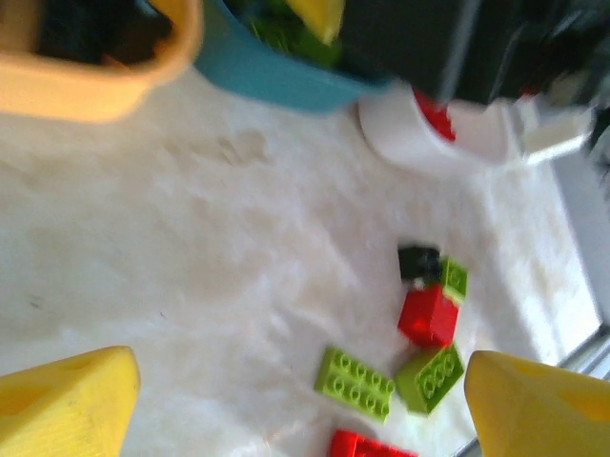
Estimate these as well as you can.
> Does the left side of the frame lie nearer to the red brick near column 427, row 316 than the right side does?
no
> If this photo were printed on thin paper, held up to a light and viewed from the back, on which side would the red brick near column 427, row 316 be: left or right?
left
